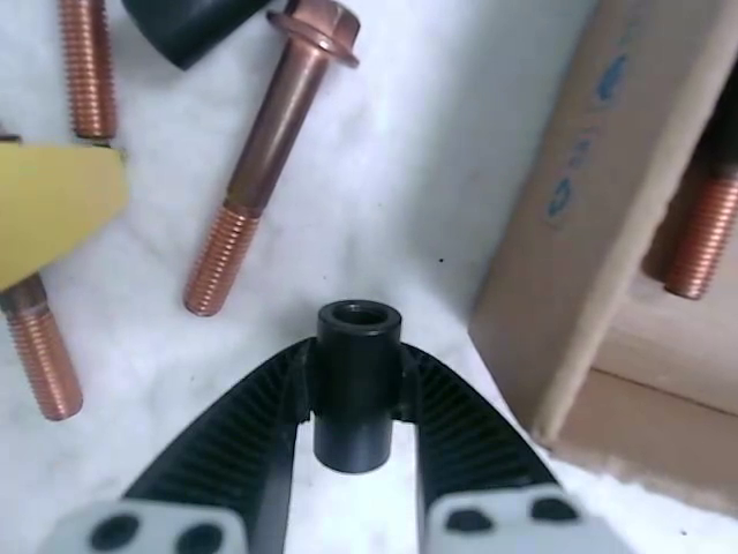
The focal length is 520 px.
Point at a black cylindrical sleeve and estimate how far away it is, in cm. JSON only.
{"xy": [354, 405], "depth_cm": 12.0}
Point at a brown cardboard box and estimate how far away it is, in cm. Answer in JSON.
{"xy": [600, 208], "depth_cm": 9.0}
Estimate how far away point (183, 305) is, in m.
0.133
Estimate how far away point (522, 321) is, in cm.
10.5
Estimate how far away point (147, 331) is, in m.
0.137
